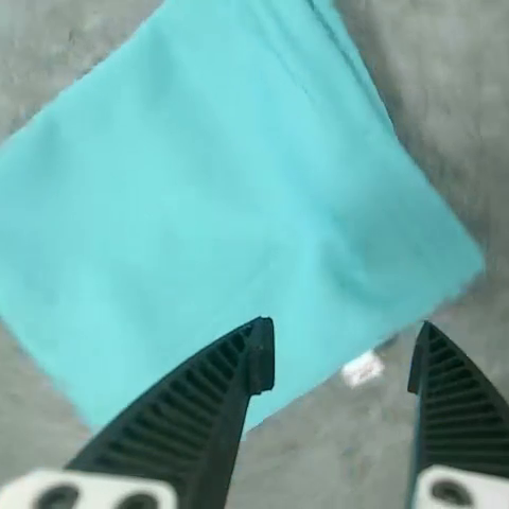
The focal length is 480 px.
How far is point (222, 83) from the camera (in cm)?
19.5
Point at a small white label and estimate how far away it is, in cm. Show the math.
Location: (362, 371)
Edge pixels: (343, 379), (380, 360)
Size in pixels = √((380 − 343)² + (379 − 360)²) = 42 px
Real size ≈ 1.8 cm
Depth = focal length × real size / size in pixels = 480 × 1.8 / 42 = 20.6 cm
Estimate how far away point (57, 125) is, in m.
0.20
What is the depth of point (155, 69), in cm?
19.4
